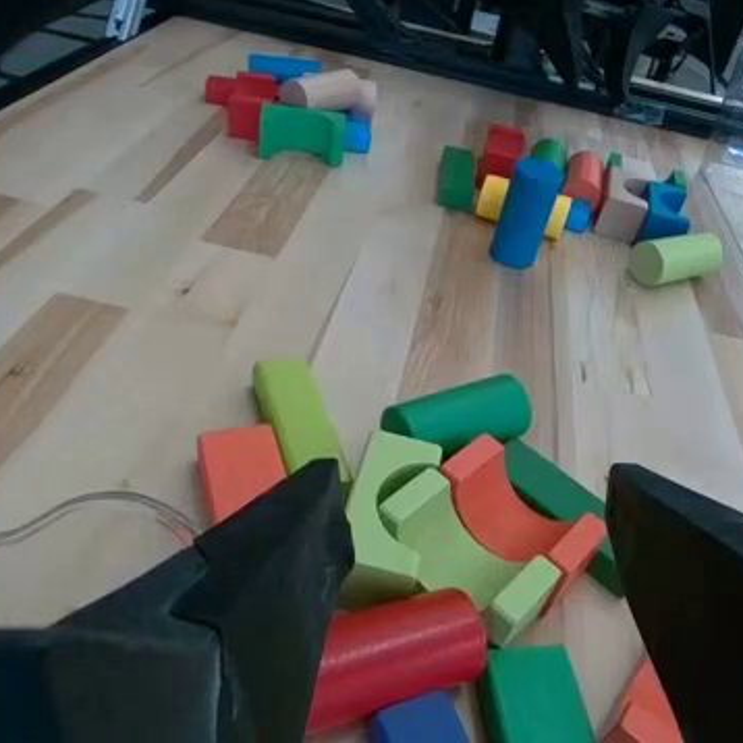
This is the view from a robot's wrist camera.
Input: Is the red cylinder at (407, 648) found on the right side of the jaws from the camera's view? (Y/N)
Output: N
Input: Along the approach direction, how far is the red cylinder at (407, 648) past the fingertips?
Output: 6.2 centimeters
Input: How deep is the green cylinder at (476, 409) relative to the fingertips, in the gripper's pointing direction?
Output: 16.5 centimeters
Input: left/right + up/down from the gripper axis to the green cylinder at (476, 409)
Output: 1.3 centimeters right and 6.0 centimeters down
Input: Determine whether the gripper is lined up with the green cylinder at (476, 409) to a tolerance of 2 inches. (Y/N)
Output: N
